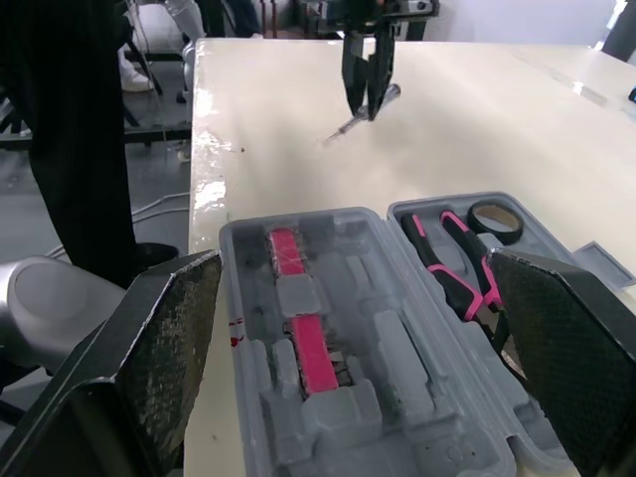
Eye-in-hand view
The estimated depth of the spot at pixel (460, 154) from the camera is 40.5 centimeters.
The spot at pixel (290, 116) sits 45.0 centimeters from the camera.
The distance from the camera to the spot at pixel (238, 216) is 31.9 centimeters.
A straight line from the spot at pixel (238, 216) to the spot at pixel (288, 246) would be 6.8 centimeters long.
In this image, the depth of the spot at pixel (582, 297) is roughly 6.7 centimeters.
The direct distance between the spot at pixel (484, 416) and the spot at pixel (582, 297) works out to 15.0 centimeters.
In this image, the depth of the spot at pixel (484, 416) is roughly 19.0 centimeters.
